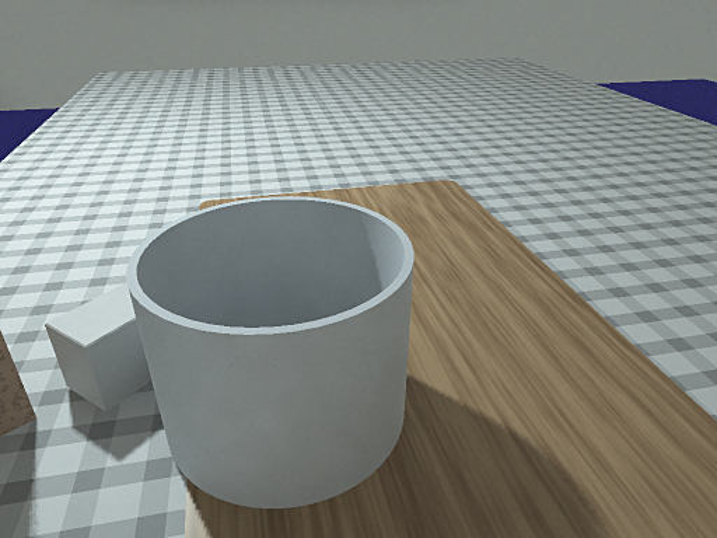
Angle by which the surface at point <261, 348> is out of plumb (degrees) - 0 degrees
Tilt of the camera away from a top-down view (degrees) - 60 degrees
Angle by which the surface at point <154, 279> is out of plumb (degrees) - 0 degrees
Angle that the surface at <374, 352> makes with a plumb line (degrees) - 0 degrees
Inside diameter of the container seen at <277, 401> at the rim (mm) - 117 mm
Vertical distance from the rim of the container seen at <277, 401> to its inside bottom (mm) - 91 mm
